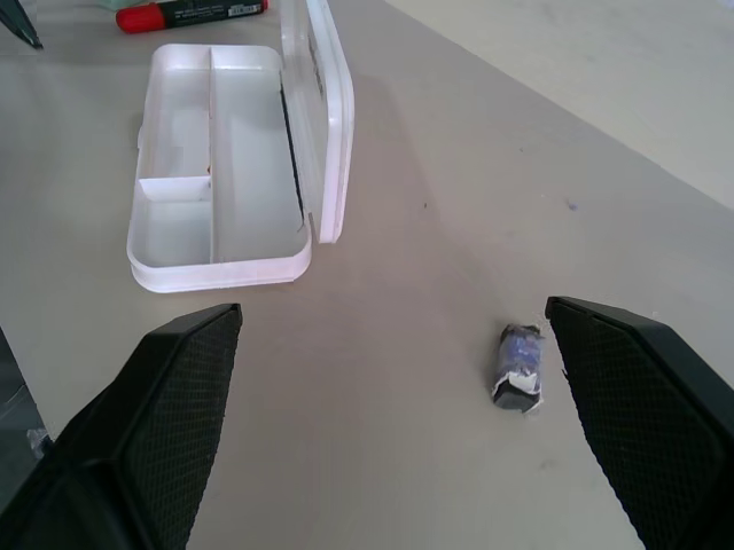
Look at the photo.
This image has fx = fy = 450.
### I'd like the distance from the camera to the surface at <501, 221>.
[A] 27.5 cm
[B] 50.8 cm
A

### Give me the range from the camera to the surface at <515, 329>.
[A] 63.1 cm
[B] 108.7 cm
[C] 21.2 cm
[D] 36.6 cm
C

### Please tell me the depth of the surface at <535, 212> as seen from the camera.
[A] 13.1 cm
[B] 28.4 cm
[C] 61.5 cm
B

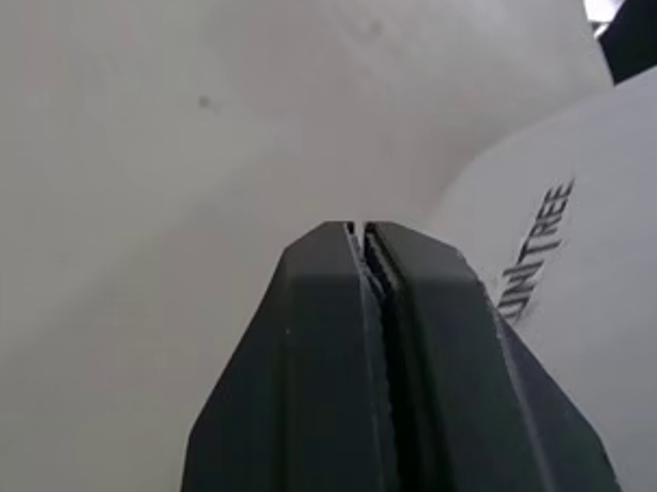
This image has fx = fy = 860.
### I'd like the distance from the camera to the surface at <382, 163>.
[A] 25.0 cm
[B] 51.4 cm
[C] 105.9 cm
A

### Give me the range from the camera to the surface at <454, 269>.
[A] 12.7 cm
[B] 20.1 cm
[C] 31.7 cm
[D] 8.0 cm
D

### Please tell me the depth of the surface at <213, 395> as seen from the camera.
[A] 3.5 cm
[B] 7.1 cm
B

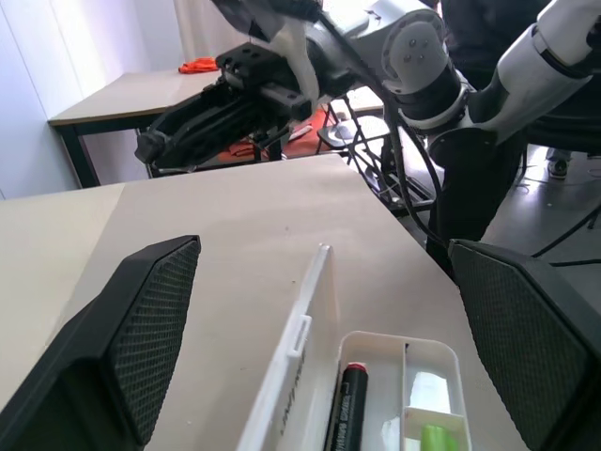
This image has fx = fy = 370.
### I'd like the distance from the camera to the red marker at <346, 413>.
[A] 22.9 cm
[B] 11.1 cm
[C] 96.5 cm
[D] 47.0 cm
A

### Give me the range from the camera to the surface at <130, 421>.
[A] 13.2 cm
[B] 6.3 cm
B

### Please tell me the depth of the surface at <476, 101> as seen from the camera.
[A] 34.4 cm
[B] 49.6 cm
A

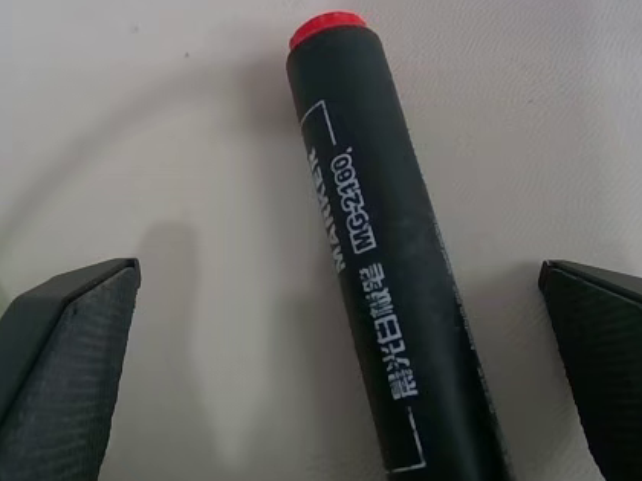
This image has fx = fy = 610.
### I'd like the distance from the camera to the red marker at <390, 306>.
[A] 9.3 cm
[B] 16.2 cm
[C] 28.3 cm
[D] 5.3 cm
A

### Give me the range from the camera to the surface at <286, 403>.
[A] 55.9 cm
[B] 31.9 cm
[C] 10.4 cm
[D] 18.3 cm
C

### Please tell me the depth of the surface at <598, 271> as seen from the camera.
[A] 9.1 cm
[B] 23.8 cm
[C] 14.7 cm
A

